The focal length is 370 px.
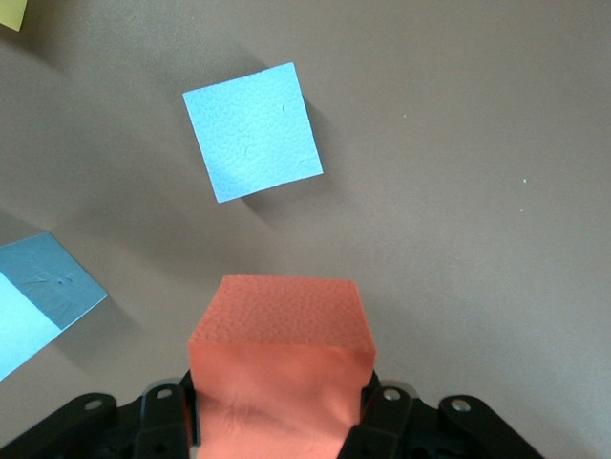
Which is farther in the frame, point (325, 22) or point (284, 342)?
point (325, 22)

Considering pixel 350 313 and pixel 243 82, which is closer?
pixel 350 313

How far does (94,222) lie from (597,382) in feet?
1.367

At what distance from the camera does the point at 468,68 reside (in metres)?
0.250

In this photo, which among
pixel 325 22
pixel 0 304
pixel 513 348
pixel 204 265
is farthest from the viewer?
pixel 513 348

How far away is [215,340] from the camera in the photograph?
0.118 metres

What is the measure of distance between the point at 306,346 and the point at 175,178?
0.181 m

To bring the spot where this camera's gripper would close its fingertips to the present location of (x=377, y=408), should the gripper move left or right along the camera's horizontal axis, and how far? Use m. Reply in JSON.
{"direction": "right", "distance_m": 0.030}

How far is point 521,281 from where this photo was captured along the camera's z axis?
0.285 metres

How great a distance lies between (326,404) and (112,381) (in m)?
0.233

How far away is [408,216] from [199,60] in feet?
0.585

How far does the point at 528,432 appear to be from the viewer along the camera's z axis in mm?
314

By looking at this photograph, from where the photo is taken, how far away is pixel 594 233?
280 millimetres

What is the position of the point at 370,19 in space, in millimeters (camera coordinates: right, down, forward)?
(41, -140, 241)

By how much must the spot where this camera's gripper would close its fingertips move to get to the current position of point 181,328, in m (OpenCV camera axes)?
(-0.085, 0.009, 0.115)

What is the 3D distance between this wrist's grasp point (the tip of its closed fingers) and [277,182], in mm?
97

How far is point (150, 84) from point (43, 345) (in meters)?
0.174

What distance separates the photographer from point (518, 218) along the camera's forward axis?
0.274 meters

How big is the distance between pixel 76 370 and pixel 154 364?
0.059 metres

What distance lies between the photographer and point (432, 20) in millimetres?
243

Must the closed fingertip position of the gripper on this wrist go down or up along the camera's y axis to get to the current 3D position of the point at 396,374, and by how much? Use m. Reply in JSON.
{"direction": "down", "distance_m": 0.051}

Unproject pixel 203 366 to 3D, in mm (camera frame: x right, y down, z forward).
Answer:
(-34, 43, 120)

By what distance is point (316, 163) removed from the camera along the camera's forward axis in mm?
199

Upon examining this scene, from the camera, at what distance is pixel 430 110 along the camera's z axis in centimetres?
25.5

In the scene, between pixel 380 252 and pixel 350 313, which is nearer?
pixel 350 313

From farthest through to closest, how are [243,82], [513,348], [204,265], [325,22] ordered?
[513,348], [204,265], [325,22], [243,82]

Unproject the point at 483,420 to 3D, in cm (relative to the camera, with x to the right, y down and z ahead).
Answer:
(4.8, 5.1, 10.1)
